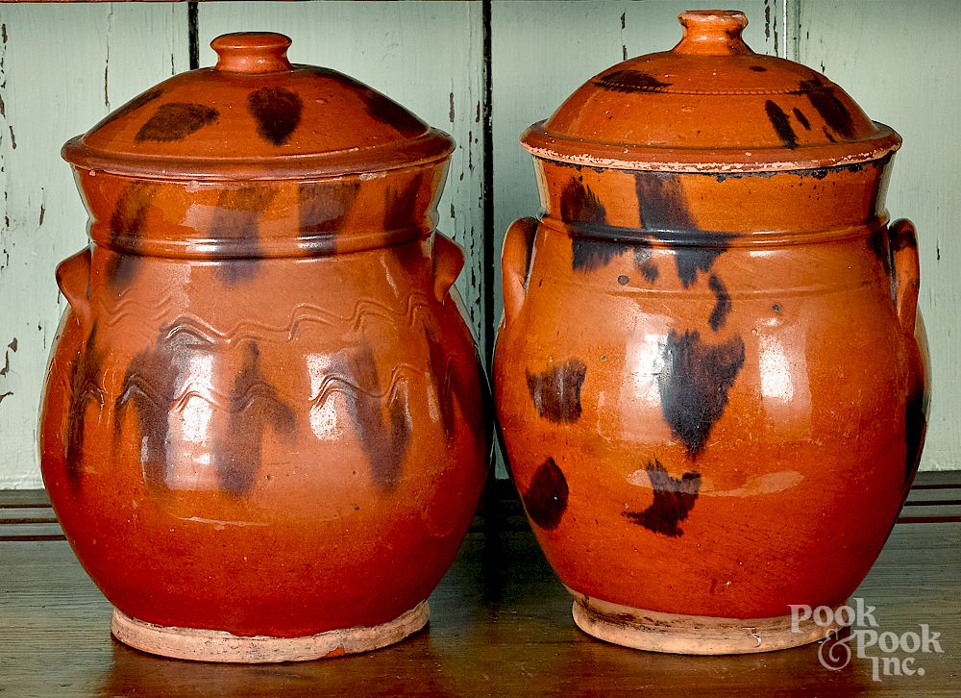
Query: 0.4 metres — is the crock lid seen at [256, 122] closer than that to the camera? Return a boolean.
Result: False
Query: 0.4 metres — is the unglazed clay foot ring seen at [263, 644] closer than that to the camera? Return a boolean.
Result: False
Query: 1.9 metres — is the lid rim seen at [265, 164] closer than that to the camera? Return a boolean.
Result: True
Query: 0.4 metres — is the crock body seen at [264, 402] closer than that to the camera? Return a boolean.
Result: False
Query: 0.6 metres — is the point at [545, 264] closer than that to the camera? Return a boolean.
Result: False
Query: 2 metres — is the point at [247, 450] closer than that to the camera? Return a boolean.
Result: True
